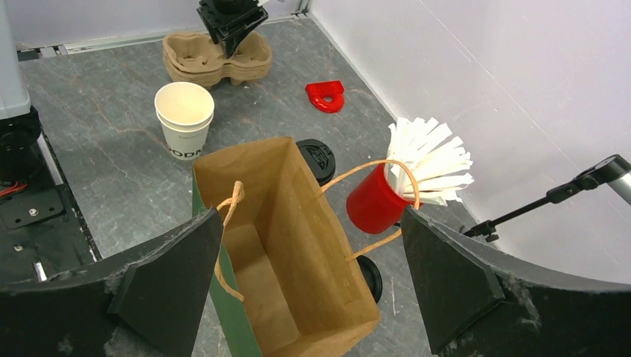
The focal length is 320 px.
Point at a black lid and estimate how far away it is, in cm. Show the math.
Pixel: (316, 152)
Edge pixels: (308, 139), (331, 178)
Size in pixels = sqrt((331 - 308)^2 + (178 - 139)^2) = 45 px
Actual size: about 8.0 cm
Depth = focal length * actual size / size in pixels = 320 * 8.0 / 45 = 56.9 cm
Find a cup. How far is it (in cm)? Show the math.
Pixel: (182, 102)
Edge pixels: (162, 127), (214, 109)
Size in pixels = sqrt((214 - 162)^2 + (127 - 109)^2) = 55 px
Actual size: about 8.4 cm
Depth = focal length * actual size / size in pixels = 320 * 8.4 / 55 = 48.9 cm
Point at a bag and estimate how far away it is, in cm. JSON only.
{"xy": [305, 314], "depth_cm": 46.6}
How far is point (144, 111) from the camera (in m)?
0.62
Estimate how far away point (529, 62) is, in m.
0.59
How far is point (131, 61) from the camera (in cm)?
66.6
